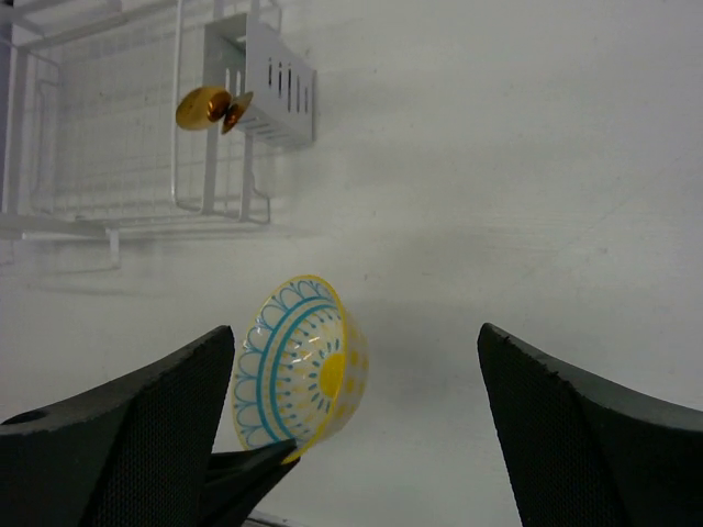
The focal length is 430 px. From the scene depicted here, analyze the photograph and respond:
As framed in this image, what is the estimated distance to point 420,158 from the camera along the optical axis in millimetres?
425

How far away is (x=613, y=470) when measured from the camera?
0.070 metres

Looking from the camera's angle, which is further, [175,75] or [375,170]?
[375,170]

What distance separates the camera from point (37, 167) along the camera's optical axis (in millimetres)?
660

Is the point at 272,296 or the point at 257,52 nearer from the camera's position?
the point at 272,296

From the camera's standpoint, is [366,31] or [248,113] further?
[366,31]

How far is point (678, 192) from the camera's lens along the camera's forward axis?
0.341 m

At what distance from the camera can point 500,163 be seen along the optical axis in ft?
1.298

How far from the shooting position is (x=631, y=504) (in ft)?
0.221

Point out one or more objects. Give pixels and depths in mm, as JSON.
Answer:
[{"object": "bowl", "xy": [302, 362], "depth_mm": 312}]

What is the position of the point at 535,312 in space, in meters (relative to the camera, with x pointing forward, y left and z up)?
(0.378, -0.154, -0.037)

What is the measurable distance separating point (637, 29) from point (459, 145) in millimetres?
169

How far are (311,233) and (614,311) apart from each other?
0.974ft

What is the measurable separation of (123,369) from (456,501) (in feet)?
1.477

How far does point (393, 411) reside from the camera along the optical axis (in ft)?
1.396

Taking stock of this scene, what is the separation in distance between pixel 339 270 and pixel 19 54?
612mm

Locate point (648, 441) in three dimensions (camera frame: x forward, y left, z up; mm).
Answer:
(61, -41, -25)

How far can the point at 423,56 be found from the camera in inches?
16.82
